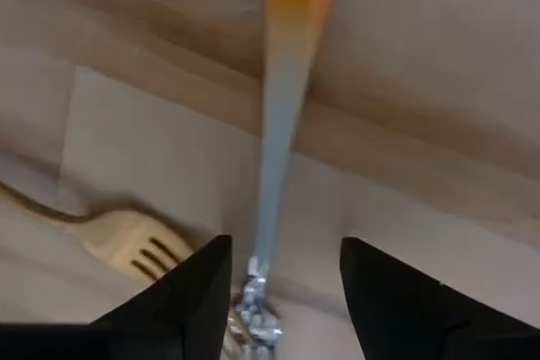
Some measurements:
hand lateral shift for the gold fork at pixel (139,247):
4.7 cm left
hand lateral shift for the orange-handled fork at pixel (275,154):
0.6 cm left
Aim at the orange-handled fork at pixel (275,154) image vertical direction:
up
